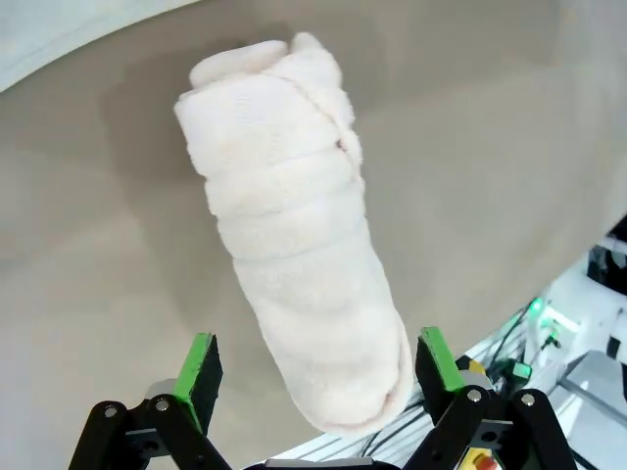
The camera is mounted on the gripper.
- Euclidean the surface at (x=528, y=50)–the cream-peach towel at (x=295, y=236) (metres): 0.288
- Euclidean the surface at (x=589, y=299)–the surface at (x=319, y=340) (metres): 0.599
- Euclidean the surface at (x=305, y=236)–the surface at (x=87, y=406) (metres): 0.195
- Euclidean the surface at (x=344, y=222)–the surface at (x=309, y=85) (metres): 0.059
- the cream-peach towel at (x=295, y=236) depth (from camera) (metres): 0.148
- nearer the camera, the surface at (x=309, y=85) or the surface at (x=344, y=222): surface at (x=309, y=85)
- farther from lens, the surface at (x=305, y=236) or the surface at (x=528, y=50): surface at (x=528, y=50)
